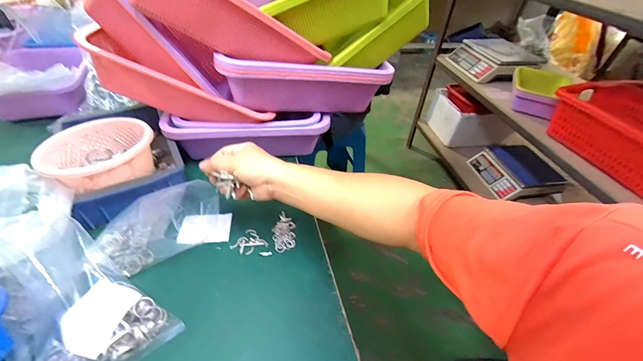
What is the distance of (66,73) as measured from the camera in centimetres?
60.4

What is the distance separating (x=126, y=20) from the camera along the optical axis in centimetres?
39.7

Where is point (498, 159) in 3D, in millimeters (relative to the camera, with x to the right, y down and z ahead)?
(755, -91, 1219)

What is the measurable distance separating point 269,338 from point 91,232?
0.32 m

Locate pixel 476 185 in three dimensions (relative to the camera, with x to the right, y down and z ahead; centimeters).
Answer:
(68.1, 2.0, 126.1)

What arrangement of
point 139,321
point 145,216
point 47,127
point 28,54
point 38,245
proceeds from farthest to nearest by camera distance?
point 28,54, point 47,127, point 145,216, point 139,321, point 38,245

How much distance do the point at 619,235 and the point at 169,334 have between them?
16.15 inches

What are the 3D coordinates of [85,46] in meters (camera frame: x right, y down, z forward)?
(-0.332, -0.189, 0.403)

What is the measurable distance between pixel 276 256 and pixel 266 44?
31.1 centimetres

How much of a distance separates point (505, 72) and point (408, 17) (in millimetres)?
725

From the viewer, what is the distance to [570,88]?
768mm

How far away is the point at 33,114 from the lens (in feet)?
2.05

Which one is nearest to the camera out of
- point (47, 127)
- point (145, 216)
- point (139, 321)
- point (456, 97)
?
point (139, 321)

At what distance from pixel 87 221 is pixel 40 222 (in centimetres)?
14.4

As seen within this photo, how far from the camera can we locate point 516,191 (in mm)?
1124

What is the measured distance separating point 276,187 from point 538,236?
27.3cm

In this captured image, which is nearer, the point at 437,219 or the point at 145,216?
the point at 437,219

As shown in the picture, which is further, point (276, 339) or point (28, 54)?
point (28, 54)

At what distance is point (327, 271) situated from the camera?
40.5 cm

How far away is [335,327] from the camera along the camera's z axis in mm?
348

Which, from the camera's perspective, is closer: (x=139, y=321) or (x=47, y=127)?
(x=139, y=321)

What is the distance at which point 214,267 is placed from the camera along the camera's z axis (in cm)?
40.2

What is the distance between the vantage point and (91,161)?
48.1 centimetres
